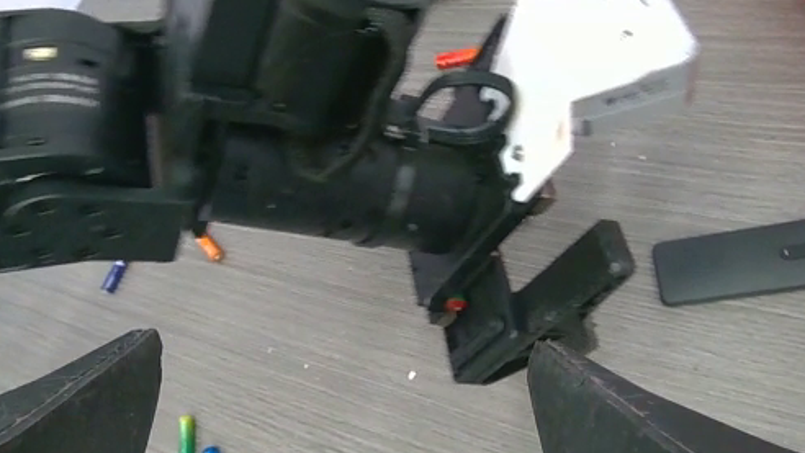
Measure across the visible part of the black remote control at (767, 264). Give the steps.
Real span ≈ 3.8 cm
Opposite edges: (762, 226), (772, 291)
Apparent span = √((772 - 762)² + (291 - 226)²) = 66 px
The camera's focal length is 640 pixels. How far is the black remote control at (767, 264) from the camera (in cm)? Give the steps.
Depth = focal length · real span / apparent span = 640 · 3.8 / 66 = 36.8 cm
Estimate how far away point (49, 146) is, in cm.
18.1
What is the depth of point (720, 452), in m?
0.081
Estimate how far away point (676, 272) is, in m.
0.370
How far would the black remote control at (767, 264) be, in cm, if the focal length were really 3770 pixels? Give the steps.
Depth = focal length · real span / apparent span = 3770 · 3.8 / 66 = 217.1 cm
